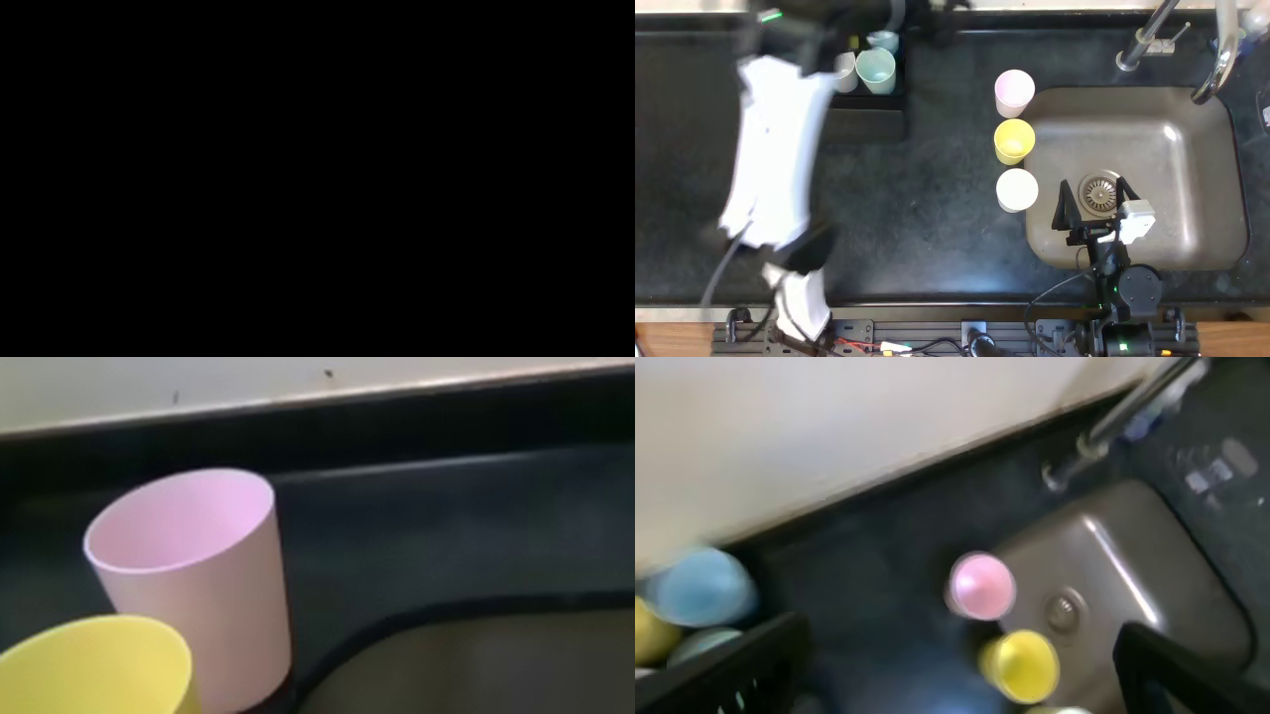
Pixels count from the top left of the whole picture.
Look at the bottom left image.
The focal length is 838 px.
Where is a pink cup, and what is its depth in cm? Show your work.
Location: (197, 585)
Opposite edges: (113, 604), (283, 585)
Apparent size = √((283 - 113)² + (604 - 585)²) = 171 px
Physical size ≈ 6.6 cm
Distance from the camera = focal length · physical size / apparent size = 838 · 6.6 / 171 = 32.3 cm
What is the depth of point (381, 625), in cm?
38.2
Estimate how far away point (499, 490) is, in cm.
46.6
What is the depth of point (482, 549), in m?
0.419
